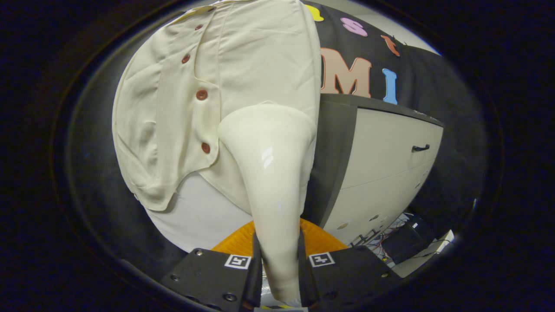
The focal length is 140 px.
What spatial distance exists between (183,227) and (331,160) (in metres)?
0.316

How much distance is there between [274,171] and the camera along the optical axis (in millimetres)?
114

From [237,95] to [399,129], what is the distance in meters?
0.271

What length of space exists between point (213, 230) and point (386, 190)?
40.9 centimetres

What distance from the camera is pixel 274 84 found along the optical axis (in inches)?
5.96

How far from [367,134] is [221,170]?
0.702 ft

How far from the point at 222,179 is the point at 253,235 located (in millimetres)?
107

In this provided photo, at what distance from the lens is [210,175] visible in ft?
0.586

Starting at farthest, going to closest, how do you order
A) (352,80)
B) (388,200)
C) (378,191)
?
(352,80) > (388,200) > (378,191)

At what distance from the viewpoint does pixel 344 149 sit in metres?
0.184

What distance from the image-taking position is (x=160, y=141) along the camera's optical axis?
148mm

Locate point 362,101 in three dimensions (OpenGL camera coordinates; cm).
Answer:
(10.5, 9.0, -14.6)

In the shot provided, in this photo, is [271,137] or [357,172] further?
[357,172]

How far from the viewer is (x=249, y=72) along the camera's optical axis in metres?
0.141

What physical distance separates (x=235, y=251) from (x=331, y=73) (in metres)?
0.732

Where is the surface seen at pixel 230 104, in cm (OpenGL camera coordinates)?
(-6.2, 8.1, -15.3)

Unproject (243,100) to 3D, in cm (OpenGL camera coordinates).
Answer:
(-4.5, 8.6, -15.4)

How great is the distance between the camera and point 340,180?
8.51 inches

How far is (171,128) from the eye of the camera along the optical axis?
145 mm

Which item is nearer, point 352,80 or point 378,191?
point 378,191

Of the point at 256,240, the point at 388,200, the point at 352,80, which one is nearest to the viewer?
the point at 256,240

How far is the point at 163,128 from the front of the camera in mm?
143

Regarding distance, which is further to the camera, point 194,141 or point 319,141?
point 319,141
